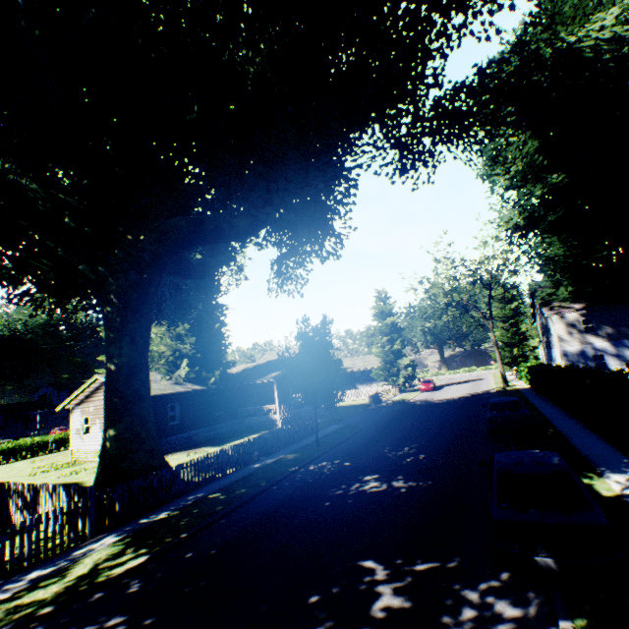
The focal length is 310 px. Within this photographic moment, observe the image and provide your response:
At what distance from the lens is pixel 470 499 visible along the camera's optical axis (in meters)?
9.09

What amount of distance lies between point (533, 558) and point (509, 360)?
49.8 m

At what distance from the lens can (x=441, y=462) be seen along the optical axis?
12727mm

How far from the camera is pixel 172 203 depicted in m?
12.3

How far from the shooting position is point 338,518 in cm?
907

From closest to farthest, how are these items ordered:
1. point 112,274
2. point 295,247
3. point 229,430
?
point 112,274, point 295,247, point 229,430

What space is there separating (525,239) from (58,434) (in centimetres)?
5430

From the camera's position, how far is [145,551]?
27.9ft

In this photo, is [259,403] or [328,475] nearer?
[328,475]

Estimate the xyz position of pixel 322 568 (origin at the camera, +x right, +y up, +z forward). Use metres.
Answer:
(0.18, -5.50, 6.81)

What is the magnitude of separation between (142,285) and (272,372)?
62.1 ft

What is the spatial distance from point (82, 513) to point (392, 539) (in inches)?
380

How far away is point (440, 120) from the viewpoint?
15.7m

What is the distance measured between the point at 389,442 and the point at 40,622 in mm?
14589

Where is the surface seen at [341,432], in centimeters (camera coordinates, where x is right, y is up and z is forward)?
(185, -812, 2156)

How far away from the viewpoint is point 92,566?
8102 mm

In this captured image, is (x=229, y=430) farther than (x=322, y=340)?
Yes

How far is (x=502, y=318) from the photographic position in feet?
163

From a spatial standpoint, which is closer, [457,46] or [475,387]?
[457,46]

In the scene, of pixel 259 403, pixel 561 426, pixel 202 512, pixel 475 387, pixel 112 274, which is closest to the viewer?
pixel 202 512

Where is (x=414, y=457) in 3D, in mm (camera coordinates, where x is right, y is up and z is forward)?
(4413, -6327, 13914)

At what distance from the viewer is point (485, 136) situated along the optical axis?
14852mm

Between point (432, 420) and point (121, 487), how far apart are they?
61.2 ft
